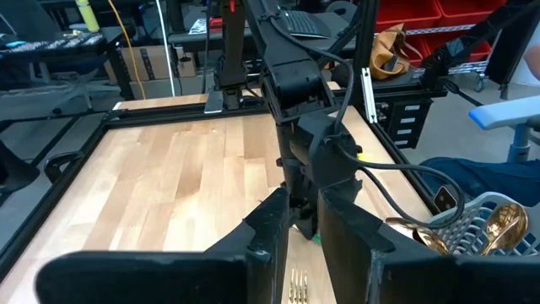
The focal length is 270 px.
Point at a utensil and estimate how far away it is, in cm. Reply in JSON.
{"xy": [507, 223], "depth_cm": 28.3}
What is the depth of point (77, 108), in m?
2.979
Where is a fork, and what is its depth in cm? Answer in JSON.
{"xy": [299, 275], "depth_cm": 40.4}
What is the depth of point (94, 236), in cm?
48.0
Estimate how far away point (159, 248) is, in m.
0.454
